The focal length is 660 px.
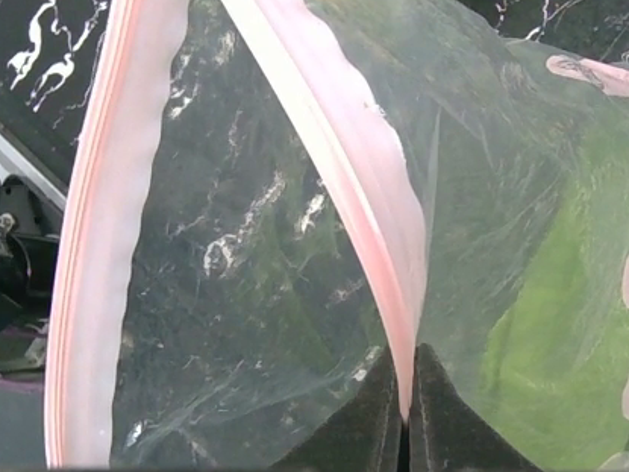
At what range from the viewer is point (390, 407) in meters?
0.104

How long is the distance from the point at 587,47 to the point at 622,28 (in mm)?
23

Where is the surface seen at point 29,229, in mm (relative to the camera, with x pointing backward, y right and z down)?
(-557, -221, -4)

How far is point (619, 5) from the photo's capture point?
1.245 feet

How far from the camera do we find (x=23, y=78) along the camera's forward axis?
1.929 ft

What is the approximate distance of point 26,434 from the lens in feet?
1.801

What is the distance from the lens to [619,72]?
0.371 m

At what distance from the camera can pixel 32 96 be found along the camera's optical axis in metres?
0.581

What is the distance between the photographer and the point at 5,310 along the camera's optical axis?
450 mm

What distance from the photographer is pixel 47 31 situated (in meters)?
0.580

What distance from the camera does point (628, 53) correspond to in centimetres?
37.4

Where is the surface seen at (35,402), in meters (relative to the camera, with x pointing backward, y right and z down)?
(-0.548, -0.217, 0.132)

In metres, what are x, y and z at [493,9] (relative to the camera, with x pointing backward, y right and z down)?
(-0.414, 0.114, -0.144)
